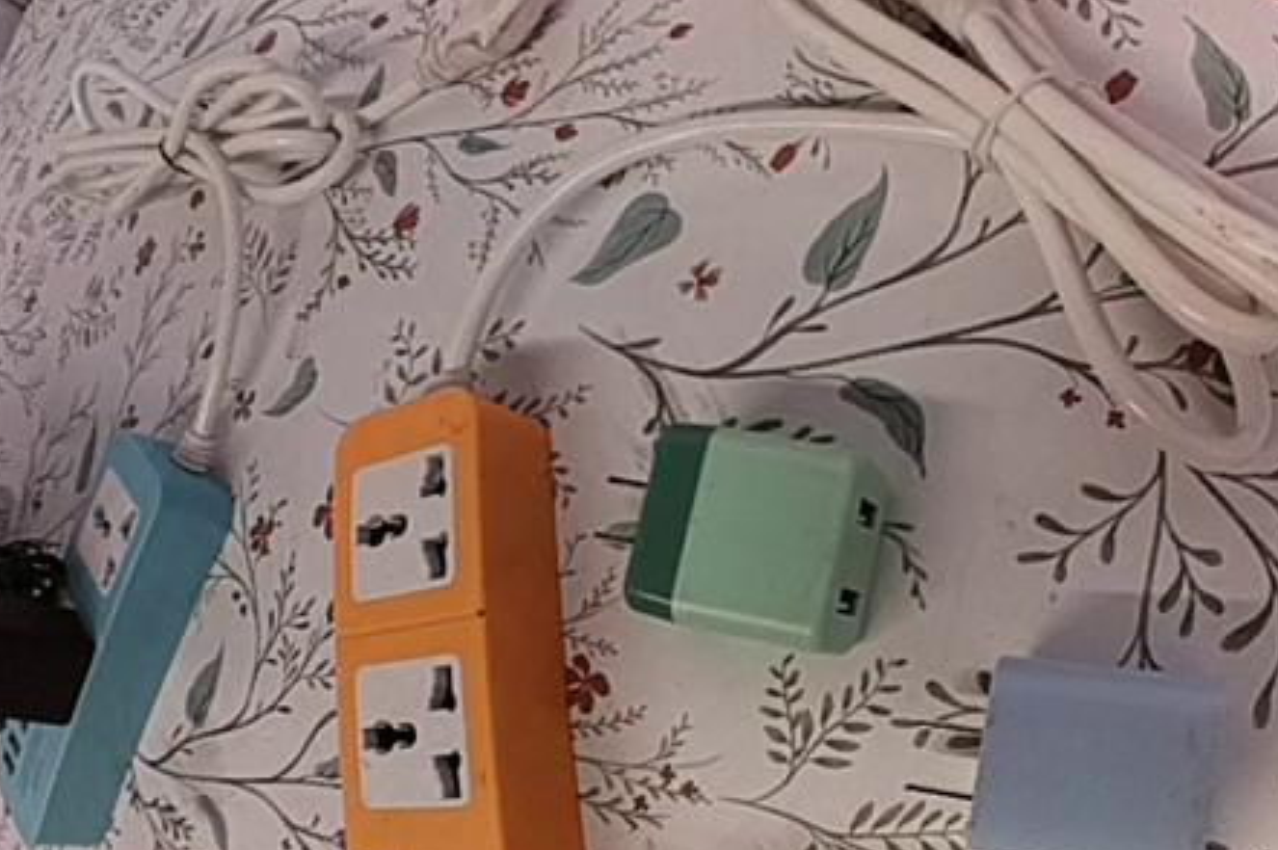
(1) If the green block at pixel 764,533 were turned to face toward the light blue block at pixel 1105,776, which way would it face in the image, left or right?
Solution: right
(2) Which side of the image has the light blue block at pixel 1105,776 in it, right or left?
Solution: right
